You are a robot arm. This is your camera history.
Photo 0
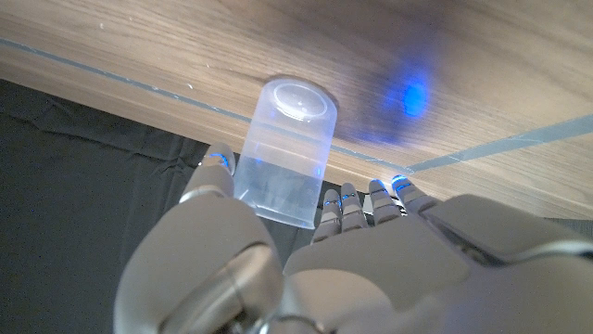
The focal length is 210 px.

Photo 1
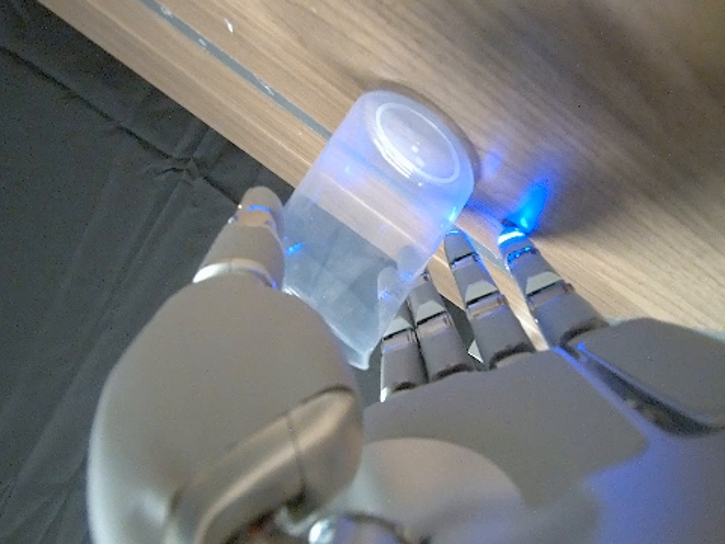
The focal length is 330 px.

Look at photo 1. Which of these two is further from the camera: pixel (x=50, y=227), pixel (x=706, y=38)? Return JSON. {"answer": "pixel (x=50, y=227)"}
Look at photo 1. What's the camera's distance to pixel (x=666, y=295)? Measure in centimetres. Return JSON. {"answer_cm": 13.5}
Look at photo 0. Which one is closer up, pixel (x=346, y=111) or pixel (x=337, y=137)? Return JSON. {"answer": "pixel (x=346, y=111)"}
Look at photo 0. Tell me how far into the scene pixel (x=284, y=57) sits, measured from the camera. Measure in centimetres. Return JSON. {"answer_cm": 14.4}
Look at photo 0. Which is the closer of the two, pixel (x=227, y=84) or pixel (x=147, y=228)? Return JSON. {"answer": "pixel (x=227, y=84)"}
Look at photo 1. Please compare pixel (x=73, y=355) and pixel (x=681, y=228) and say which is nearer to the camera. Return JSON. {"answer": "pixel (x=681, y=228)"}
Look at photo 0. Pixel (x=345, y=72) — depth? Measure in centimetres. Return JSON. {"answer_cm": 13.7}
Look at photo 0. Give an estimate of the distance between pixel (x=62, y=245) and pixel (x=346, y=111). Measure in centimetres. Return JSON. {"answer_cm": 86.3}
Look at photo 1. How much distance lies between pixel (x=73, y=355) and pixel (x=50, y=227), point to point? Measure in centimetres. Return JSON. {"answer_cm": 20.5}
